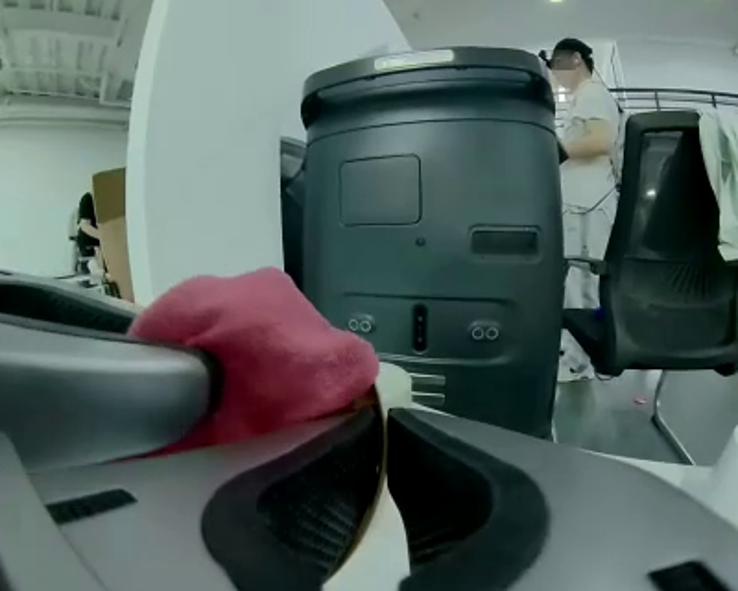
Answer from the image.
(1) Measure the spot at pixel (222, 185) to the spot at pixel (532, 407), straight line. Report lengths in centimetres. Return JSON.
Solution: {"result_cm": 72.5}
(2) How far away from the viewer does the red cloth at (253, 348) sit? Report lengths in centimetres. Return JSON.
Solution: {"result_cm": 8.3}
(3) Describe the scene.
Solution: A gripper with black fingertips is in the foreground, next to a soft piece of reddish fabric. Behind it are a large dark machine and an office chair with a pale garment hanging on it. A person in a dark cap and light clothes stands in the background of the bright room, and another person is partly visible at the far left.
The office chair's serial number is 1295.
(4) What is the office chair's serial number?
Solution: The office chair's serial number is 1295.
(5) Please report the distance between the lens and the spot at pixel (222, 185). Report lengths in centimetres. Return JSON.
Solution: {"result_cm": 41.6}
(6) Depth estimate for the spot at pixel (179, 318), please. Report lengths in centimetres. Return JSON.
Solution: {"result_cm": 7.5}
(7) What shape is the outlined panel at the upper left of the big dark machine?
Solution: It is roughly rectangular with rounded corners.
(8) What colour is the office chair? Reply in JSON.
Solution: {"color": "black"}
